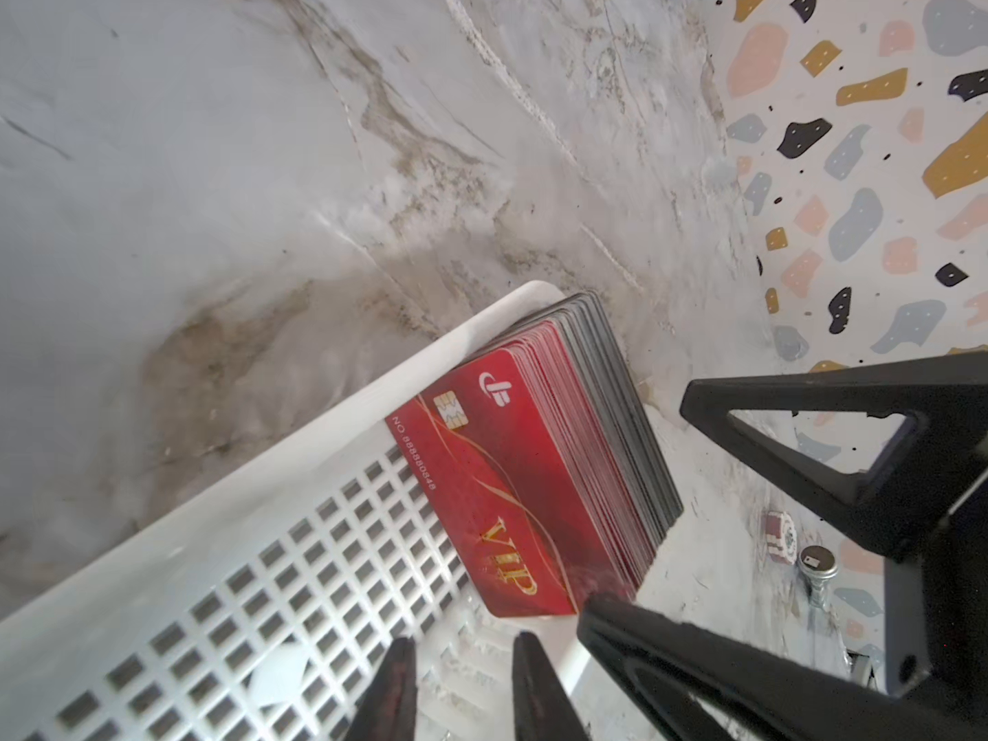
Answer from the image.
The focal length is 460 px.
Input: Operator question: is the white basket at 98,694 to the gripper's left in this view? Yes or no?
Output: yes
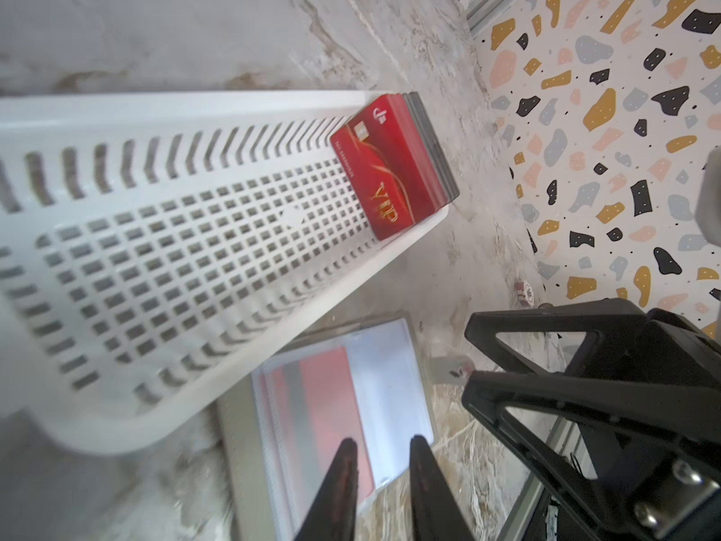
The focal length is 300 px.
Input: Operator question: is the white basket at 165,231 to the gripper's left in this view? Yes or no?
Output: yes
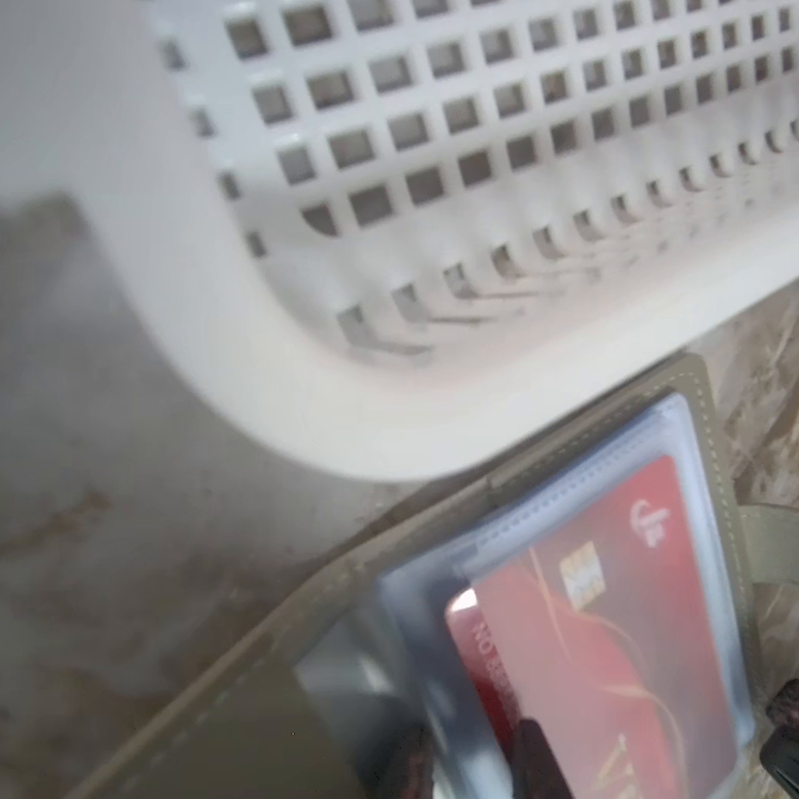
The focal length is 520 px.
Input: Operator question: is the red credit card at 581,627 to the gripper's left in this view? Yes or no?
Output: no
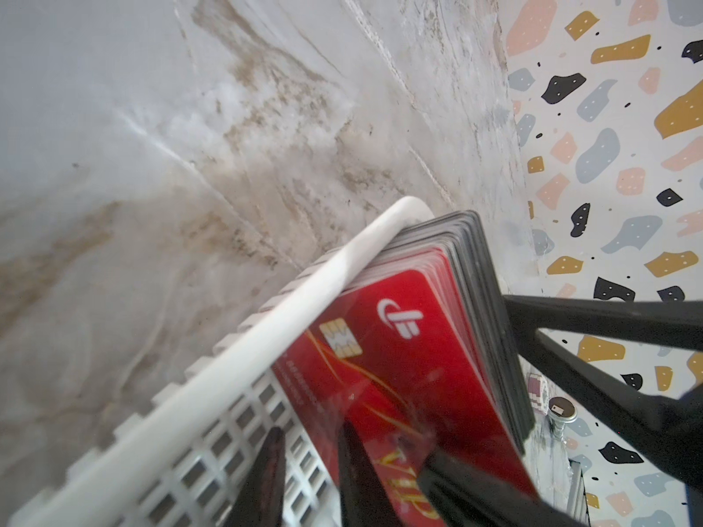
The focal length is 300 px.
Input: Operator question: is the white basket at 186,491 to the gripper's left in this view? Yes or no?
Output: yes
